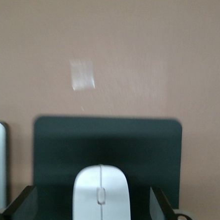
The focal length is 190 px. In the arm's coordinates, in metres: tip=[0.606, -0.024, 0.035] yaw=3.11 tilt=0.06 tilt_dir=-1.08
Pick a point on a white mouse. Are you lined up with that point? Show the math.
White mouse: at (100, 200)
Where the gripper would land: (97, 178)
Error right in the image ≈ 0.004 m
Error up in the image ≈ -0.019 m
Image right, in the arm's axes = (cos(yaw), sin(yaw)) = (cos(3.11), sin(3.11)) = (-1.000, 0.032)
Image up, in the arm's axes = (-sin(yaw), cos(yaw)) = (-0.032, -1.000)
Move = error right · image right + error up · image up = 0.004 · (-1.000, 0.032) + (-0.019) · (-0.032, -1.000) = (-0.003, 0.019) m
Target = tip + move = (0.606, -0.024) + (-0.003, 0.019) = (0.603, -0.005) m
Distance to move = √((-0.003)² + 0.019²) = 0.019 m
Lined up (within 0.02 m)? 0.019 < 0.02, so yes
